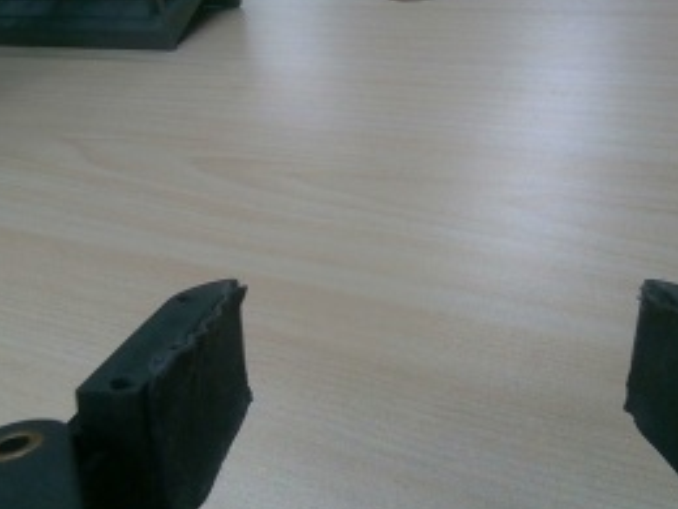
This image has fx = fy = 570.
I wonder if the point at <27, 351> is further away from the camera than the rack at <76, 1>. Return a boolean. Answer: False
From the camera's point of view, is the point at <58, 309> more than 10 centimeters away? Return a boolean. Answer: True
